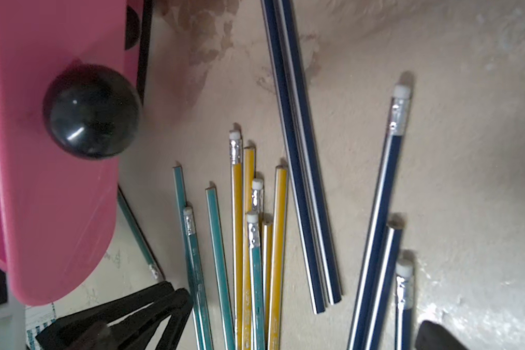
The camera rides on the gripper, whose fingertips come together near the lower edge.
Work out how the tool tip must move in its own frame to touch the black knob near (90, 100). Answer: 58 mm left; 50 mm up; 44 mm forward.
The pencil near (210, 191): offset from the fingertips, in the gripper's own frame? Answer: 41 mm left; 50 mm down; 149 mm forward.
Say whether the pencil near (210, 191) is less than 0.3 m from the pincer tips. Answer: Yes.
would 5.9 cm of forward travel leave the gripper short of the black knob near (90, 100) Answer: No.
